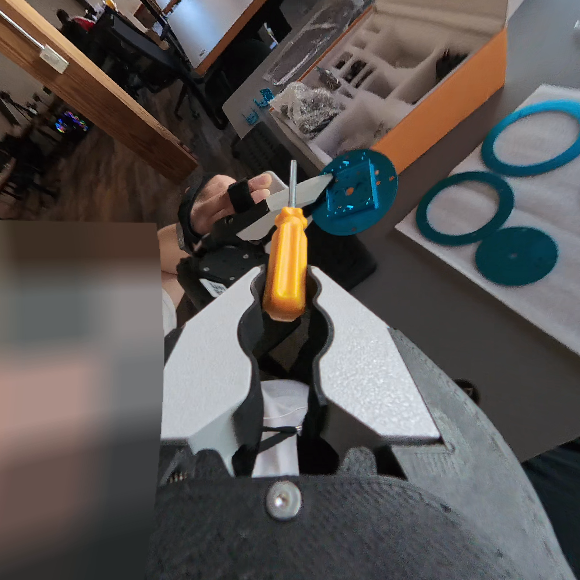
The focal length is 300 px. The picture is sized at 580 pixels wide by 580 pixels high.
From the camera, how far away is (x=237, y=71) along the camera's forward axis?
5.162 ft

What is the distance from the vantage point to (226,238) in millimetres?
274

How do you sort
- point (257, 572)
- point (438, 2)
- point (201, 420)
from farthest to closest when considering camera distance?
point (438, 2), point (201, 420), point (257, 572)

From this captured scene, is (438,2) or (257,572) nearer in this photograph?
(257,572)

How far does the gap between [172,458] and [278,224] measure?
123 mm

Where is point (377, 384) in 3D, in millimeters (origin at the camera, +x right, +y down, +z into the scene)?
(22, 24, 75)

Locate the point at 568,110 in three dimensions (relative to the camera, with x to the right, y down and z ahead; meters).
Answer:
(0.364, -0.234, 0.395)

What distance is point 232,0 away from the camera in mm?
1289

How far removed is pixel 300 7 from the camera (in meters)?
1.565

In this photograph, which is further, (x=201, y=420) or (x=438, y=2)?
(x=438, y=2)

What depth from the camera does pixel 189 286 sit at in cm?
30.6

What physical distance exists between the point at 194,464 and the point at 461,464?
0.053 meters

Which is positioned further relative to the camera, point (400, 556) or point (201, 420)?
point (201, 420)

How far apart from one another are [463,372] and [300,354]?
36.8 cm

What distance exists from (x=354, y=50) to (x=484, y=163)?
374 mm

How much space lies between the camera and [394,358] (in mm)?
83

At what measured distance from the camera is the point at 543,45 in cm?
45.9

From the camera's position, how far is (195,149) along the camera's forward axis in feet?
9.250

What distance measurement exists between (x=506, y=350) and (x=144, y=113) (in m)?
2.933

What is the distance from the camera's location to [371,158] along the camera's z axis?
9.97 inches

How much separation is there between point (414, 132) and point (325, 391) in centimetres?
50.7

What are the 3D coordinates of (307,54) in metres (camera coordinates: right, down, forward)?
(0.049, -0.660, 0.844)

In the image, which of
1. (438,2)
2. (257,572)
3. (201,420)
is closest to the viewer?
(257,572)
